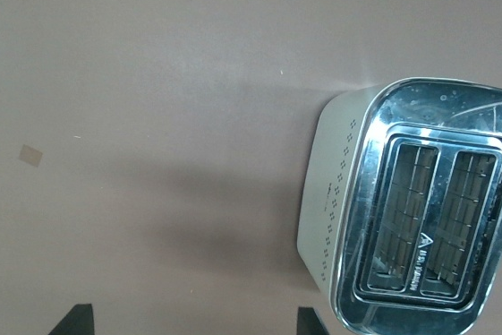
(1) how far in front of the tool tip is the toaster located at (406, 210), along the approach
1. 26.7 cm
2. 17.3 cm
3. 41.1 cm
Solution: 2
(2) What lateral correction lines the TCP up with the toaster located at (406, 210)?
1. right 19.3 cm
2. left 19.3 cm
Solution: 1
